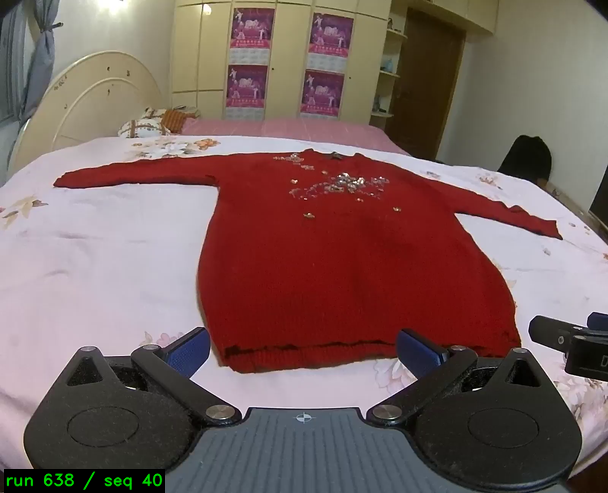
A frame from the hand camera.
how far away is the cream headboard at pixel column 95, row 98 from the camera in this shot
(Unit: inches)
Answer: 44.1 inches
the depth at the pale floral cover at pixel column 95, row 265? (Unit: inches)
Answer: 11.5 inches
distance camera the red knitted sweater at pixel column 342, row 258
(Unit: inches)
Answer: 14.5 inches
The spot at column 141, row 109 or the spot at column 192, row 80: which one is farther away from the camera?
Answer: the spot at column 192, row 80
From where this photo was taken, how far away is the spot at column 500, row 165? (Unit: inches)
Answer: 85.5 inches
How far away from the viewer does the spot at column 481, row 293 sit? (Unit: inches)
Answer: 13.4 inches
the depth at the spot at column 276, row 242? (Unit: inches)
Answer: 14.8 inches
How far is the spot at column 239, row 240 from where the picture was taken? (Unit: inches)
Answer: 14.5 inches
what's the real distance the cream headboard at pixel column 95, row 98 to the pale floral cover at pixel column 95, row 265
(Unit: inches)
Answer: 63.4 inches
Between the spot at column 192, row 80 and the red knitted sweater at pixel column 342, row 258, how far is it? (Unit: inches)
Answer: 113.2 inches
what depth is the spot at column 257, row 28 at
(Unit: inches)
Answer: 77.5 inches
